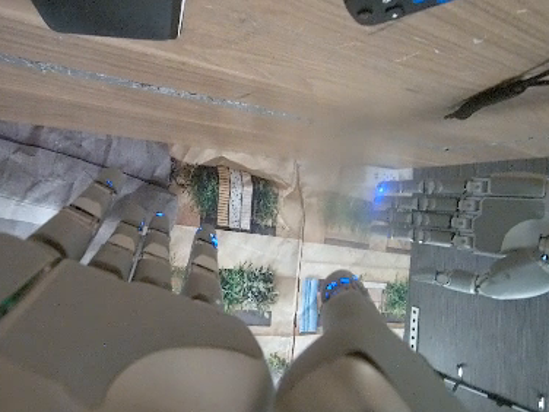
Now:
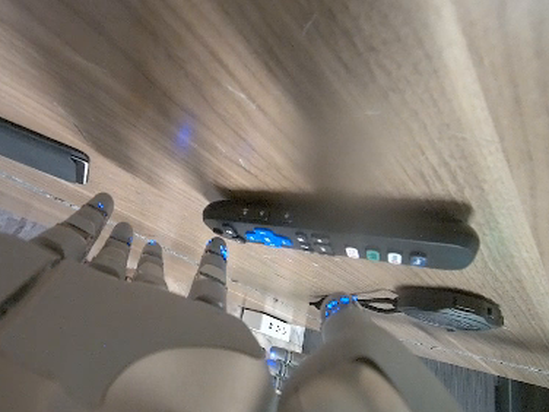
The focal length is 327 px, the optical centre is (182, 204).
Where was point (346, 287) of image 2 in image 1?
[515, 67]
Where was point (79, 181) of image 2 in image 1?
[173, 35]
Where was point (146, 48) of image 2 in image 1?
out of view
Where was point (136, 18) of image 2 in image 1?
out of view
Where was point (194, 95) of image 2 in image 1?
out of view
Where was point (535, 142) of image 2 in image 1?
out of view
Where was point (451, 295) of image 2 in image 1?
out of view
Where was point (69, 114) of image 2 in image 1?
out of view
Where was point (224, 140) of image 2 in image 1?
out of view
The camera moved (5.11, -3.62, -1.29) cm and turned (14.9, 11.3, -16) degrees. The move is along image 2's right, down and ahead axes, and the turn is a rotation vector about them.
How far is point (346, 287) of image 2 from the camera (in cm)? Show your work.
Match in image 1: (515, 67)
Lens distortion: small, but non-square pixels can throw off triangulation
Depth ≈ 34.0 cm
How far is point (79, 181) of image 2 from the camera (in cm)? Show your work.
Match in image 1: (173, 35)
Lens distortion: small, but non-square pixels can throw off triangulation
Depth ≈ 25.8 cm
